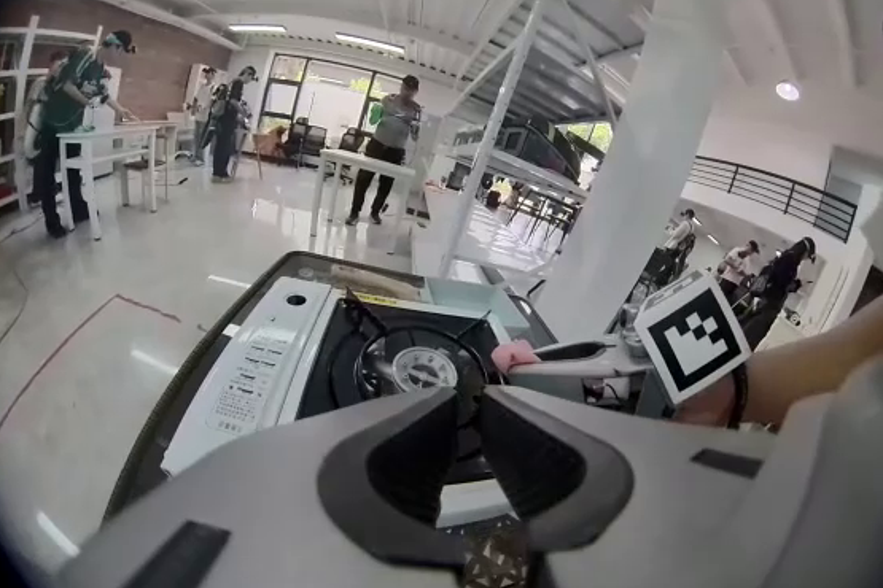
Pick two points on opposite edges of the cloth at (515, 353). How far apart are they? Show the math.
Actual size ≈ 4.0 cm
Edges: (494, 362), (531, 348)
Size in pixels = √((531 − 494)² + (362 − 348)²) = 40 px
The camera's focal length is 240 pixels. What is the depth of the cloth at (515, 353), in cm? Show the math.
Depth = focal length × actual size / size in pixels = 240 × 4.0 / 40 = 24.0 cm
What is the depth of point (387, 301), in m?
0.321
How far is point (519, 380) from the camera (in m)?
0.209
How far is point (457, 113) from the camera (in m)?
2.005
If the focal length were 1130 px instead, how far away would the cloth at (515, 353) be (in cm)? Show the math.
Depth = focal length × actual size / size in pixels = 1130 × 4.0 / 40 = 113.0 cm
